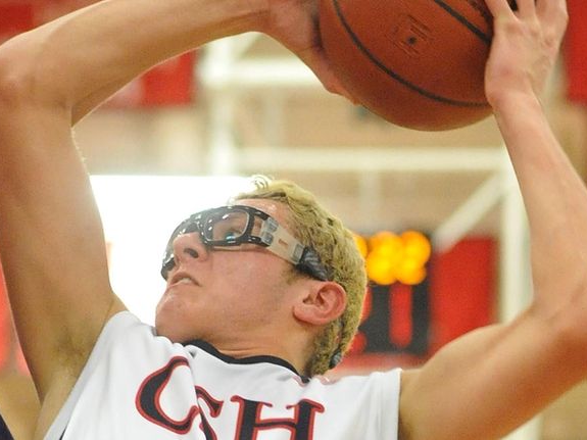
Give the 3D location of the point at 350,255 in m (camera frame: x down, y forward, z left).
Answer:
(0.07, 4.20, -0.11)

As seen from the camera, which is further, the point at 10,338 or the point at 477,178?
the point at 477,178

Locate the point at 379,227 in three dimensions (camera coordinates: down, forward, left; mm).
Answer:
(41, 12335, -493)

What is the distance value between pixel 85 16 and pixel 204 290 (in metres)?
0.54

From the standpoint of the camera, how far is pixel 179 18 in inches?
152

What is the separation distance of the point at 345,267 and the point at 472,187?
12.3 m

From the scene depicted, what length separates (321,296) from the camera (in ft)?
13.2

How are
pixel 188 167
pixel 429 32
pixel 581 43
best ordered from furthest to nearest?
pixel 188 167, pixel 581 43, pixel 429 32

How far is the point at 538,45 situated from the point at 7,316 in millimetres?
7847

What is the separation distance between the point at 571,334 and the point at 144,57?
112 cm

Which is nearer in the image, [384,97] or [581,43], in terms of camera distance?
[384,97]

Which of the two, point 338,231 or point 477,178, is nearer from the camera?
point 338,231

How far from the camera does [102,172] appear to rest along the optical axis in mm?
14555

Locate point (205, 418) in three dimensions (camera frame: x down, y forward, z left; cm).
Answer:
(33, 353, 14)

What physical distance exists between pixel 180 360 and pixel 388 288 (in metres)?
7.80

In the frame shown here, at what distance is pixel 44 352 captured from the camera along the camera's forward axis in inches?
149

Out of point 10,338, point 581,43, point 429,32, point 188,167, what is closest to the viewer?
point 429,32

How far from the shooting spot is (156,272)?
10429mm

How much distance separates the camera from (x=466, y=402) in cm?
323

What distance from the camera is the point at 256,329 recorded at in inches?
152

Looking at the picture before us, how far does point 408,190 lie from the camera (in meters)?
16.7

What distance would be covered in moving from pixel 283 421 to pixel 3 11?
6953 mm

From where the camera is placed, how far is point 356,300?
4.20m
